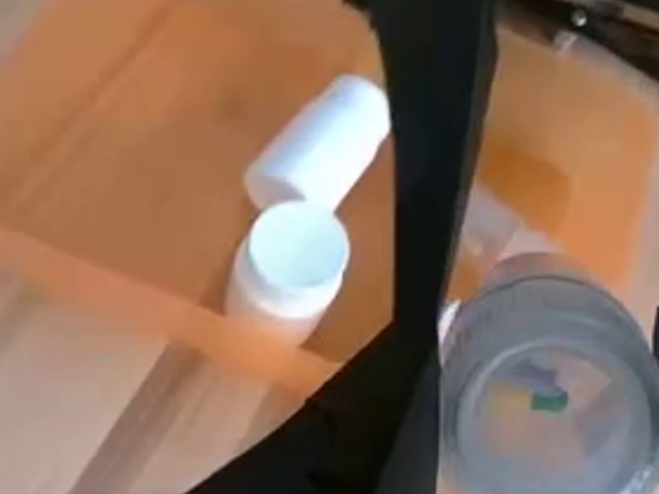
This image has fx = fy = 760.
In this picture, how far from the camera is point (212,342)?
Approximately 30 cm.
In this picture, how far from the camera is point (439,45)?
Approximately 12 cm.
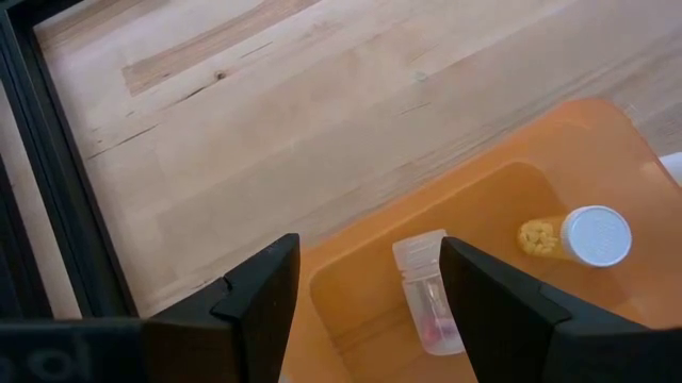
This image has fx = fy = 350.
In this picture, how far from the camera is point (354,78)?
Approximately 23 cm.
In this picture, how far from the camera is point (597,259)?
Approximately 15 cm.
